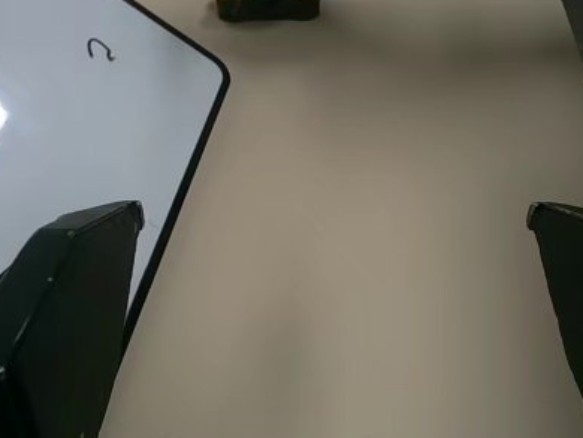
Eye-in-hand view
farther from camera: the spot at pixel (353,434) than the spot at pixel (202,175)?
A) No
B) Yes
A)
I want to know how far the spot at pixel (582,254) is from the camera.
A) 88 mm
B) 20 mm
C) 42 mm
A)
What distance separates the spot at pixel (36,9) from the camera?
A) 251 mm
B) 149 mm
A)
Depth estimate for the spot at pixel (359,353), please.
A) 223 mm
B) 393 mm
A)
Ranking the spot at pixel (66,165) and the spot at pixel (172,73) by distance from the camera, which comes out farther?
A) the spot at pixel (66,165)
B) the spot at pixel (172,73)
B)
